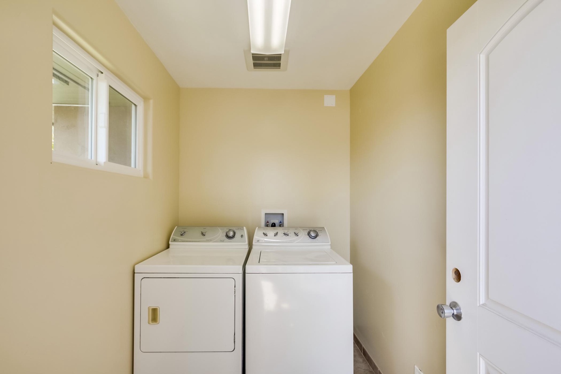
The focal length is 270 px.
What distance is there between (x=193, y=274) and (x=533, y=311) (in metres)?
1.56

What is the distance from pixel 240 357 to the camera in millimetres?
1668

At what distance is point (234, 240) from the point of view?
235cm

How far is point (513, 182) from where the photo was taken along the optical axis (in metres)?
0.72

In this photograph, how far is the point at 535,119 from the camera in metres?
0.66

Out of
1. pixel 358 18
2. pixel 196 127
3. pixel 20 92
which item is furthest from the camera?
pixel 196 127

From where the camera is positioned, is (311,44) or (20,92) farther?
(311,44)

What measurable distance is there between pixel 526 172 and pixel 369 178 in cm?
160

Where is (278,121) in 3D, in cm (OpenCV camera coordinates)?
(-2, -67, 279)

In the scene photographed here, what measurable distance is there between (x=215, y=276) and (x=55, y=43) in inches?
54.9

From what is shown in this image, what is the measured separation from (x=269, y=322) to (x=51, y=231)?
1197 mm

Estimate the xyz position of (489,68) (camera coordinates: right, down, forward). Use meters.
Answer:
(0.62, -0.35, 0.81)

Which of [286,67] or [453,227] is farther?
[286,67]

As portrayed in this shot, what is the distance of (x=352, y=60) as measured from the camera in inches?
86.6

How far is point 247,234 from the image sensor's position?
2.48 meters

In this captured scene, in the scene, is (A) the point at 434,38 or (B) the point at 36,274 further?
(A) the point at 434,38

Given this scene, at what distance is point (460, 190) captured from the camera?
917mm

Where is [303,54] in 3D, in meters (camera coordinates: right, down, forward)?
(0.18, -1.02, 2.10)

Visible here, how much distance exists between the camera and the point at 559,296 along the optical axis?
599mm

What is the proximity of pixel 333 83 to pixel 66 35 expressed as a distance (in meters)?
2.10

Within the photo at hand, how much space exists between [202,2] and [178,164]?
1542mm

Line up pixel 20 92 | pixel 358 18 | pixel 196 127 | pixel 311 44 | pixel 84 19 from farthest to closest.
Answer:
1. pixel 196 127
2. pixel 311 44
3. pixel 358 18
4. pixel 84 19
5. pixel 20 92

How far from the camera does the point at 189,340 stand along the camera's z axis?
165 cm
